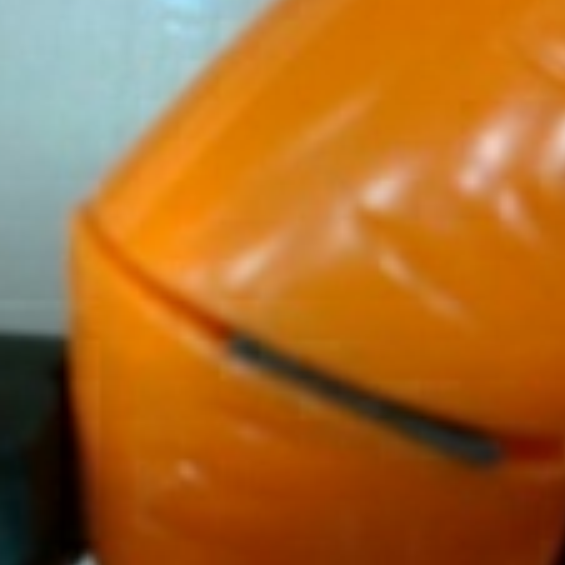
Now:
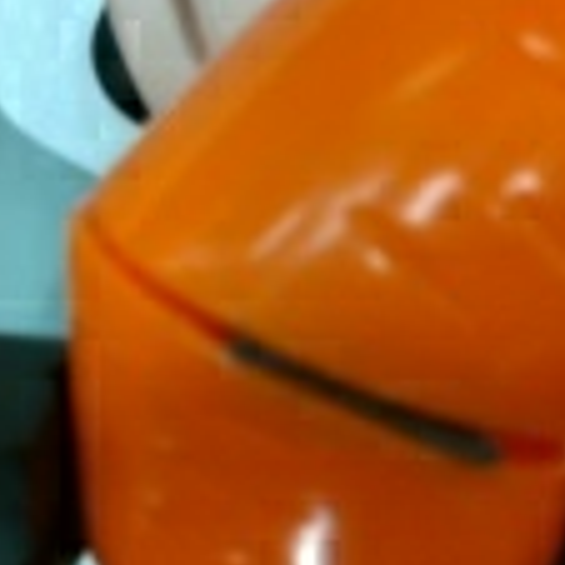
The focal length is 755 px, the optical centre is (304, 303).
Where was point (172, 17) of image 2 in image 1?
out of view
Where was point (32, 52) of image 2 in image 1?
out of view
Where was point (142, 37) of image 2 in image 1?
out of view
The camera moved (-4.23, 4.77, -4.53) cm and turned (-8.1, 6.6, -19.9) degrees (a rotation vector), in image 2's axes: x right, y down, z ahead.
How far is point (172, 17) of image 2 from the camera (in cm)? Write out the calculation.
In image 1: out of view, so can't triangulate
Estimated depth ≈ 12.8 cm
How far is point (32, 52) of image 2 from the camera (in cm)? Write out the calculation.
In image 1: out of view, so can't triangulate
Estimated depth ≈ 14.9 cm
